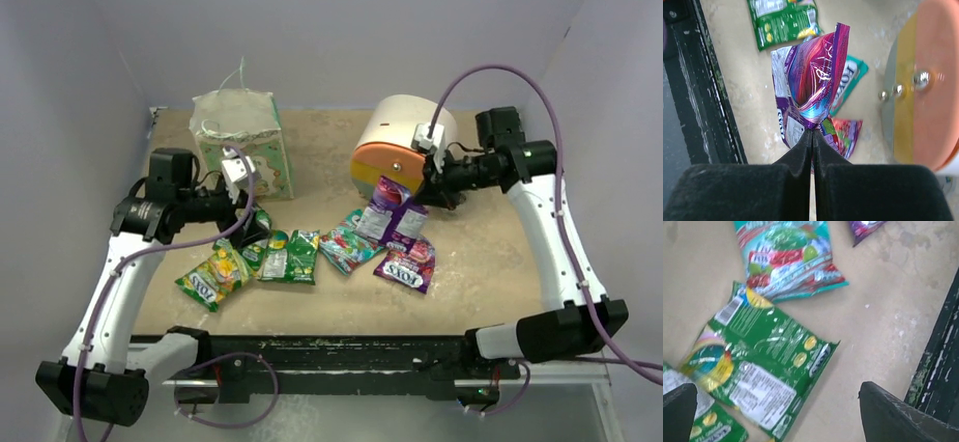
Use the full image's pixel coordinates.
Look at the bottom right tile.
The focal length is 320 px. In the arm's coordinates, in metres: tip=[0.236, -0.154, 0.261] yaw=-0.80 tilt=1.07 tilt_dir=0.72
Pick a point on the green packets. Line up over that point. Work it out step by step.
Green packets: at (763, 359)
Spot straight below the gripper: (767, 403)
Gap right in the image ≈ -0.005 m
Gap up in the image ≈ 0.049 m
Image right, in the arm's axes = (cos(yaw), sin(yaw)) = (cos(-0.80), sin(-0.80)) = (0.697, -0.717)
Image up, in the arm's axes = (-sin(yaw), cos(yaw)) = (0.717, 0.697)
Move = gap right × image right + gap up × image up = -0.005 × (0.697, -0.717) + 0.049 × (0.717, 0.697) = (0.032, 0.038) m
Target = tip + move = (0.236, -0.154) + (0.032, 0.038) = (0.268, -0.116) m
Distance to move = √(0.032² + 0.038²) = 0.050 m
Lined up to begin with (within 0.02 m)? 0.050 ≥ 0.02, so no
